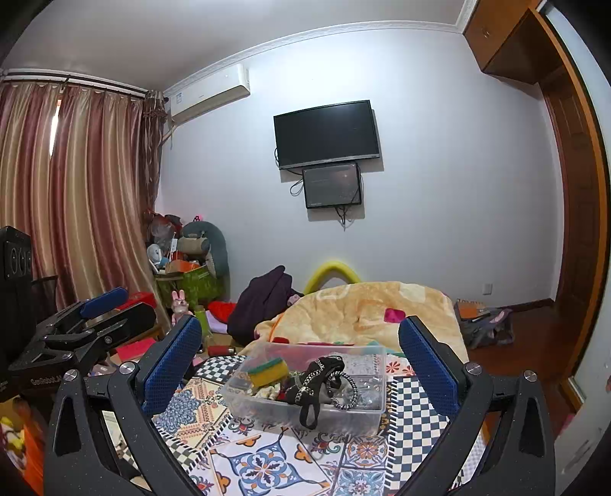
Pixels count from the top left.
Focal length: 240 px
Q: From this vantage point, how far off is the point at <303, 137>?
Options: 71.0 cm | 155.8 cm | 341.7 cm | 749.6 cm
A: 155.8 cm
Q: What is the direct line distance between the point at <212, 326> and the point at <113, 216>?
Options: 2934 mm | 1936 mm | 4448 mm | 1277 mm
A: 1277 mm
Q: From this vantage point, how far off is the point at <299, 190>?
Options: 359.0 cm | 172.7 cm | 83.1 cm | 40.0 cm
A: 172.7 cm
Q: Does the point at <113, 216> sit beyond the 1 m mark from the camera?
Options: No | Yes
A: Yes
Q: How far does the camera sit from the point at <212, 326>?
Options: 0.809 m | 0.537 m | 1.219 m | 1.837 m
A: 1.219 m
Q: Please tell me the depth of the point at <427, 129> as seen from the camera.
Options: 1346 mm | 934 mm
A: 1346 mm
